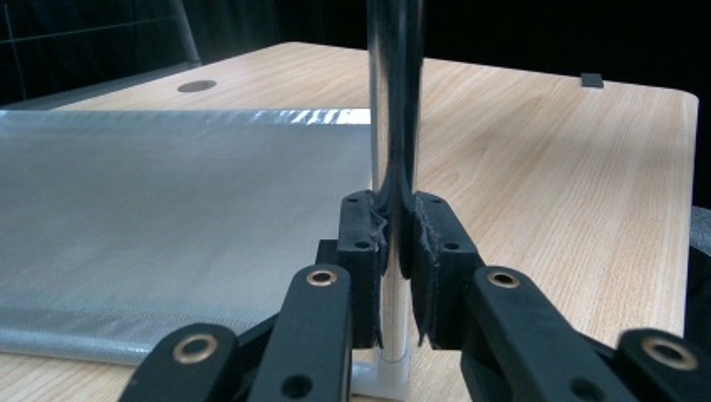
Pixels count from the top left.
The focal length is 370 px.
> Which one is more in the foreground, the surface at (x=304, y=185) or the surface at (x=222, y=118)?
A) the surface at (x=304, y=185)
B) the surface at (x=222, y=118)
A) the surface at (x=304, y=185)
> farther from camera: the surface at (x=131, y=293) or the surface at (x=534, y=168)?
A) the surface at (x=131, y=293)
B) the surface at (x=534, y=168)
B) the surface at (x=534, y=168)
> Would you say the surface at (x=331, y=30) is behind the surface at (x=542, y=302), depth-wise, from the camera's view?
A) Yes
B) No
A) Yes
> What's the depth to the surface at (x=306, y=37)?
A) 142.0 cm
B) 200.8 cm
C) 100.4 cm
A) 142.0 cm
